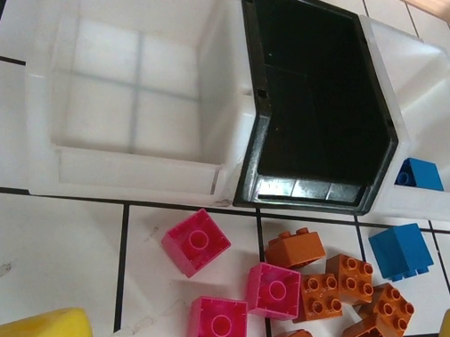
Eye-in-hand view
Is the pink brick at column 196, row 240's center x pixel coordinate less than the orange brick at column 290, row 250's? yes
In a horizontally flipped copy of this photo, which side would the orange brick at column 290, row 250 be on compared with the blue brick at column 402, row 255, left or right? right
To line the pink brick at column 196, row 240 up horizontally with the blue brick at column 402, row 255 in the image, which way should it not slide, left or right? left
